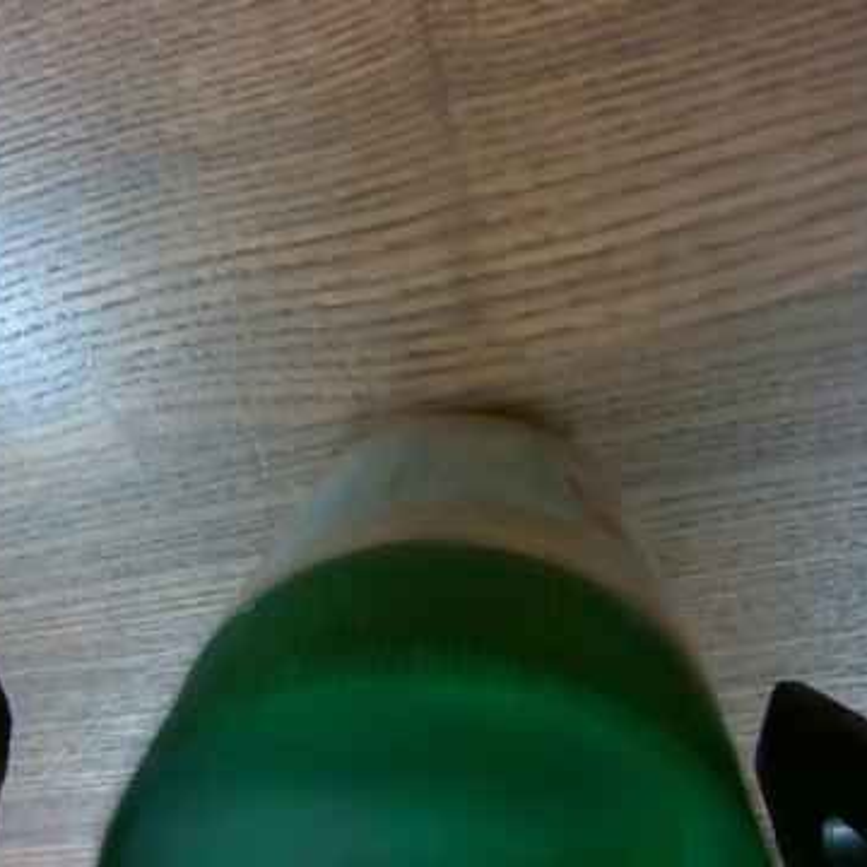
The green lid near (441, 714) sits 0.028 metres from the gripper's fingertips.
